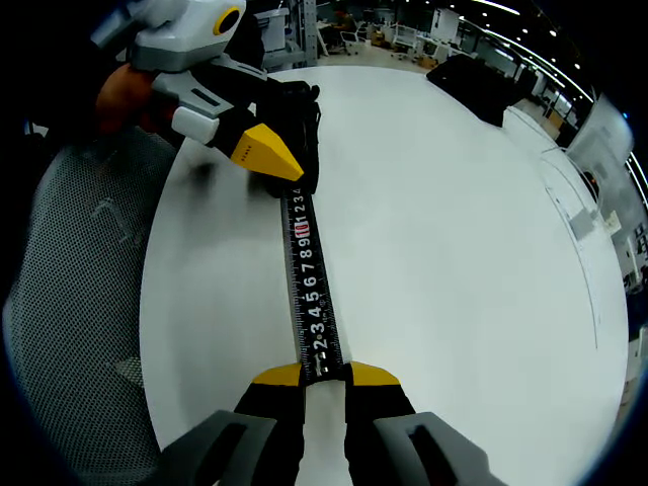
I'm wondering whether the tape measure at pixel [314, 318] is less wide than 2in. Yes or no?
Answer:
Yes
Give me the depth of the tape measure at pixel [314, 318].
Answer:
Approx. 11.6cm
